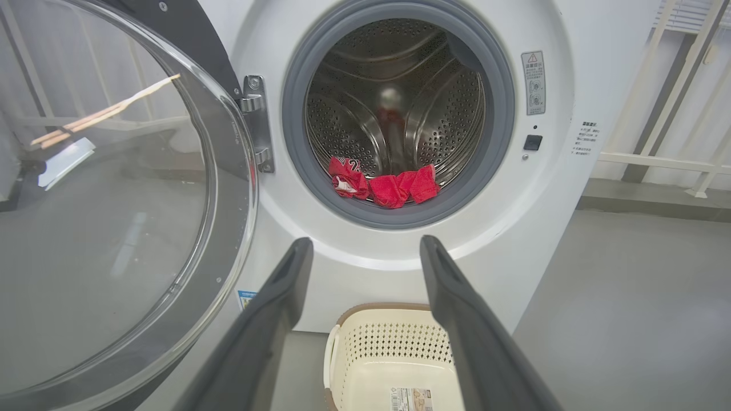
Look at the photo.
- Distance from camera to the spot at x=653, y=107 minus distance to the spot at x=665, y=297: what is it? No need to be exact. Spell it out.
- Forty-three centimetres
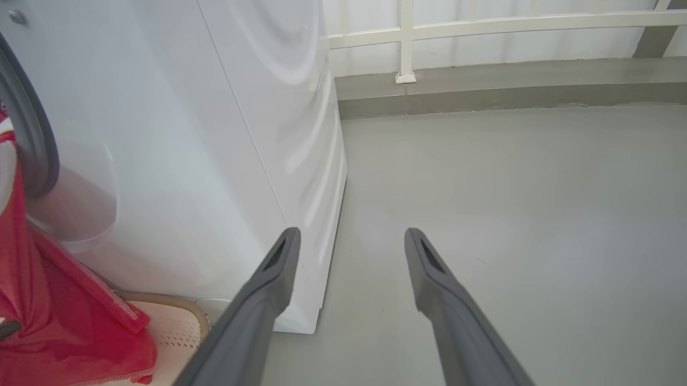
- Distance from camera to the spot at x=528, y=106 minus distance to the spot at x=420, y=170: what is it? No need to be exact. Spell it out.
- Sixteen centimetres
